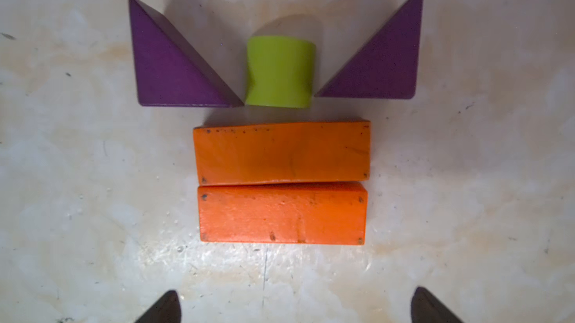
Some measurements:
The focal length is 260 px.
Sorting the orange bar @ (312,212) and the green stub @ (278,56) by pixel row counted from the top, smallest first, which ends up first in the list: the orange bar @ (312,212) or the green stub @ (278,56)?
the green stub
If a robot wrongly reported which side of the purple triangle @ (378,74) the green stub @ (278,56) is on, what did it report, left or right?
right
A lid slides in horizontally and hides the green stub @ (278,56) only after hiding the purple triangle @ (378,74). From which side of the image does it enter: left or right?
right
